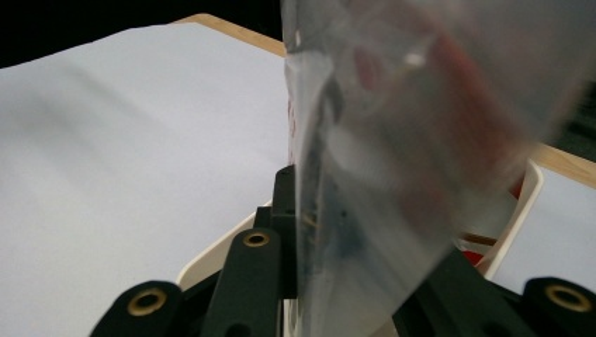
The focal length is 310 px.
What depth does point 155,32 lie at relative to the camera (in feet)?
1.927

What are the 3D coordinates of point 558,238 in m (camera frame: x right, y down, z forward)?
(0.240, 0.064, 0.279)

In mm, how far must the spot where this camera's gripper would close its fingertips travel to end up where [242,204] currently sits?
202

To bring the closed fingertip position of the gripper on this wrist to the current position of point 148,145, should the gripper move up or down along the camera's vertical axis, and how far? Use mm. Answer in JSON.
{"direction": "up", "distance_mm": 34}

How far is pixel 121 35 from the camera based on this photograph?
58.0cm

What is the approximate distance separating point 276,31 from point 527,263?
1.548 metres

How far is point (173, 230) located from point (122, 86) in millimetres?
291

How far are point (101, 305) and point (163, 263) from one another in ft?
0.168

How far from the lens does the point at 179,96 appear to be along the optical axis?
435mm

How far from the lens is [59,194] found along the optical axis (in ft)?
1.019

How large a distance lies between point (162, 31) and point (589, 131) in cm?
180.7

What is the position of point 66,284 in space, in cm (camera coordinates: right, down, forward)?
(-18.7, 9.4, 24.6)

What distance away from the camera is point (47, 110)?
411 mm

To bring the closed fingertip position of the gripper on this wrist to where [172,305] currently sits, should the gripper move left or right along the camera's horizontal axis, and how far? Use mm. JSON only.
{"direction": "left", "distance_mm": 32}

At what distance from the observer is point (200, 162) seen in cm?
34.2

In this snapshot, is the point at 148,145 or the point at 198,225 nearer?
the point at 198,225

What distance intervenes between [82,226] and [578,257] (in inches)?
17.62

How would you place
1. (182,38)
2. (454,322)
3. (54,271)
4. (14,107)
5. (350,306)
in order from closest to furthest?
(454,322) < (350,306) < (54,271) < (14,107) < (182,38)

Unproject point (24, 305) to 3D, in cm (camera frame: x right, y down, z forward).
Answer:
(-21.0, 10.6, 23.5)

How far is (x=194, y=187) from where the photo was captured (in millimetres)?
317

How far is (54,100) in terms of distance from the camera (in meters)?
0.429

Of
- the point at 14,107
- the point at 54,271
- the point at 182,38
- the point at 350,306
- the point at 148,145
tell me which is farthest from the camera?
the point at 182,38

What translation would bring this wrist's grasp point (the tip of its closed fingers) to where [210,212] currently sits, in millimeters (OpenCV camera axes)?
(-93, 36, 182)

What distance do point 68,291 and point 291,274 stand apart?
255mm

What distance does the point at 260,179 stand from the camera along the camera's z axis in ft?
1.068

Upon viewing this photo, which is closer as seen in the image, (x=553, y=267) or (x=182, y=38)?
(x=553, y=267)

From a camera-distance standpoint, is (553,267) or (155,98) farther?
(155,98)
